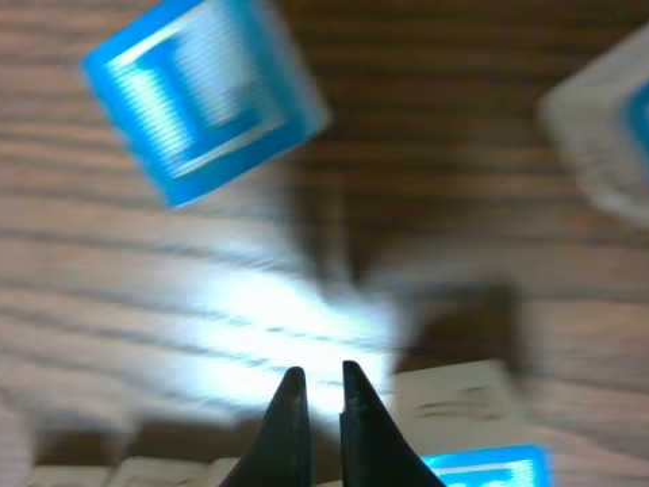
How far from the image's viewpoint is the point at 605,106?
0.072 metres

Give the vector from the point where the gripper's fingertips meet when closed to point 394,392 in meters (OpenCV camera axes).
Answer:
(0.021, 0.005, 0.022)

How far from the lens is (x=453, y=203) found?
105 millimetres

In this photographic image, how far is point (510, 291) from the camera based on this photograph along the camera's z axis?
4.38 inches

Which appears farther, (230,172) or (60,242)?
(60,242)

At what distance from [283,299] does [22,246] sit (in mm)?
74

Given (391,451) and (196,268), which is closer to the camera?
(391,451)

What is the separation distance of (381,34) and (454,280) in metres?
0.061

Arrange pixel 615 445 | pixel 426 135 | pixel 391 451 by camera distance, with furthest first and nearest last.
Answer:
pixel 615 445 → pixel 426 135 → pixel 391 451

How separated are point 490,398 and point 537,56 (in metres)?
0.078

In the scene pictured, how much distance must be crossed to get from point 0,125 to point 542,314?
0.146 metres

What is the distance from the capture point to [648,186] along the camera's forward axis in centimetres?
7.4

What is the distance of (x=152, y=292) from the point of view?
0.391 ft

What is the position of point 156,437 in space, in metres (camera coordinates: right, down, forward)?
(-0.053, 0.061, 0.135)

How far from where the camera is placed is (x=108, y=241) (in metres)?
0.115

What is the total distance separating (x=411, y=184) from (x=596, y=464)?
0.097 meters

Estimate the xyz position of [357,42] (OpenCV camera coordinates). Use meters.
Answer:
(0.007, -0.044, 0.096)

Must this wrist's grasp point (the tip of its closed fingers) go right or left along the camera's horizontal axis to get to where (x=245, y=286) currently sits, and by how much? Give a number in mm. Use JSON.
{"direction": "left", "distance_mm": 18}

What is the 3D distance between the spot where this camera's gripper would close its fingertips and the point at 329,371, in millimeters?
28

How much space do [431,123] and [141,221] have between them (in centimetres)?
7.6

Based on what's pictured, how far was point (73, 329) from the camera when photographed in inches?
4.92

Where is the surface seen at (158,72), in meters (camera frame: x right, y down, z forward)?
(-0.028, -0.029, 0.072)

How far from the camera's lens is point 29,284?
0.121 meters

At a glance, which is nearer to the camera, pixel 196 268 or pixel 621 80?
pixel 621 80

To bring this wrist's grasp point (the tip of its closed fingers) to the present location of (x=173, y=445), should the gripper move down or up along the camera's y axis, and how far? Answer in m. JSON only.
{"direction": "down", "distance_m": 0.029}

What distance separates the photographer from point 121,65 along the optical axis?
7.2cm

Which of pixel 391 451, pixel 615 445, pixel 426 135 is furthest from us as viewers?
pixel 615 445
